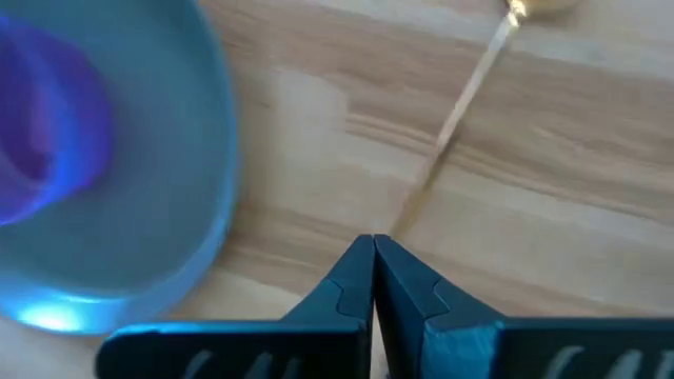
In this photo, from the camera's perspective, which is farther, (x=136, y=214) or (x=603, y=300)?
(x=136, y=214)

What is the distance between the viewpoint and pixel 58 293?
0.25 meters

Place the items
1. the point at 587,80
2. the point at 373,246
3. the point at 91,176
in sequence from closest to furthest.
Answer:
1. the point at 373,246
2. the point at 587,80
3. the point at 91,176

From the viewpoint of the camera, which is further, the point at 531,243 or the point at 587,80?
the point at 531,243

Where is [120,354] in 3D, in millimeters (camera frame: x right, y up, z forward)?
(-24, -17, 36)

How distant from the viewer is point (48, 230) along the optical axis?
0.24m

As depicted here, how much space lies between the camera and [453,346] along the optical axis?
48 millimetres

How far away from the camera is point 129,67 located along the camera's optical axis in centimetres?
20.8

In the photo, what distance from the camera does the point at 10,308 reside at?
0.25 metres

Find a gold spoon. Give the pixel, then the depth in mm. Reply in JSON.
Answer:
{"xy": [463, 100], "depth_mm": 179}

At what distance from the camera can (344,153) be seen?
196mm

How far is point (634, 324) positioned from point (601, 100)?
0.17 metres

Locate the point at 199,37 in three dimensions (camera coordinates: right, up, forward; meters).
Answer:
(-0.083, 0.089, 0.197)

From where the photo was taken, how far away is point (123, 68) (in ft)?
0.69

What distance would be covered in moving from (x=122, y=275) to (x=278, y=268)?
116mm

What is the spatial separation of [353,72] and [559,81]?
10.5 centimetres

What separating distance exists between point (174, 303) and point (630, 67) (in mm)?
297

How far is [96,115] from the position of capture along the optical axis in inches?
8.30
